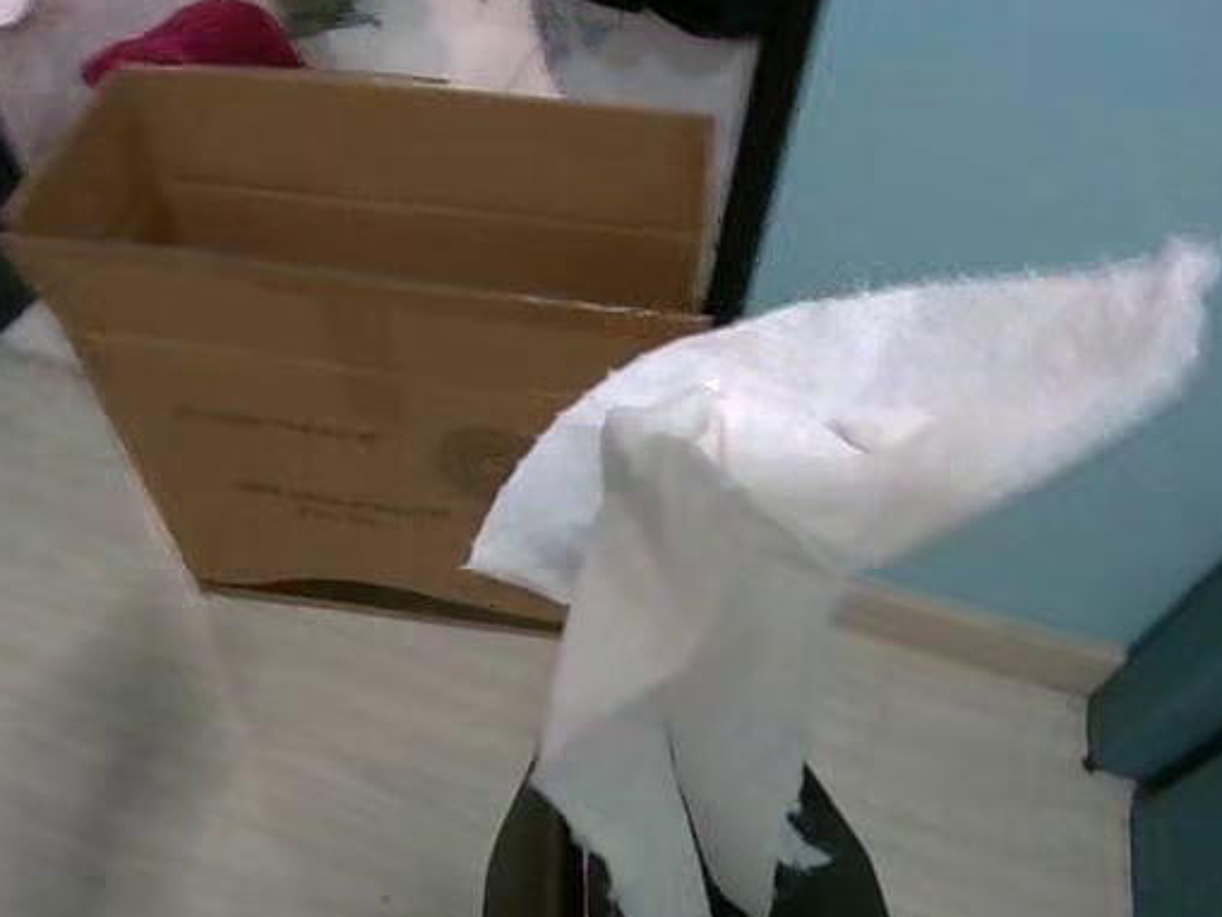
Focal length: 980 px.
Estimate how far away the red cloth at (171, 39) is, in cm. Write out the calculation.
Real size ≈ 20.9 cm
Endpoints: (108, 45), (283, 29)
Size in pixels = sqrt((283 - 108)^2 + (45 - 29)^2) = 176 px
Depth = focal length * real size / size in pixels = 980 * 20.9 / 176 = 116.4 cm
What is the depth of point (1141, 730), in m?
0.791
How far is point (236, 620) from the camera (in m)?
0.883
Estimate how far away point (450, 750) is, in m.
0.824
